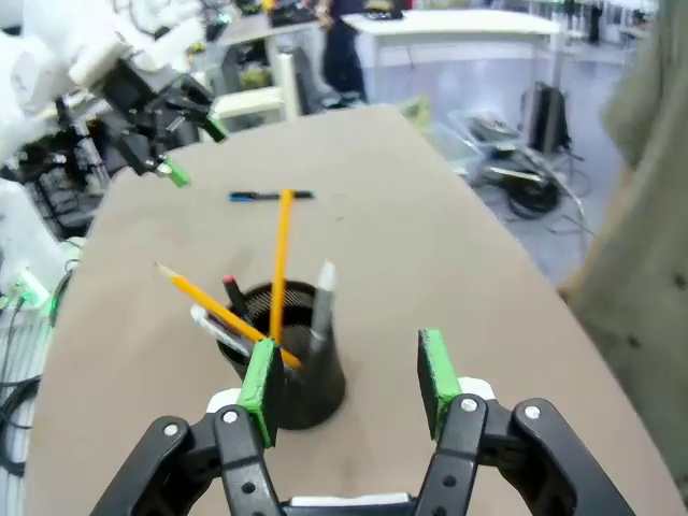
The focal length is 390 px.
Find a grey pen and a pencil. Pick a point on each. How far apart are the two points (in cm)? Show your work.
Grey pen: at (320, 321), depth ≈ 25.3 cm
Pencil: at (183, 282), depth ≈ 23.7 cm
Gap in the image plane ≈ 9.2 cm
Depth gap = 25.3 − 23.7 = 1.6 cm
Straight-line distance = √(gap in the image plane² + depth gap²) = √(9.2² + 1.6²) = 9.3 cm
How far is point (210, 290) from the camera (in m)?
0.43
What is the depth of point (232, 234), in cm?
49.6
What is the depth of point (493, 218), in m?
0.46
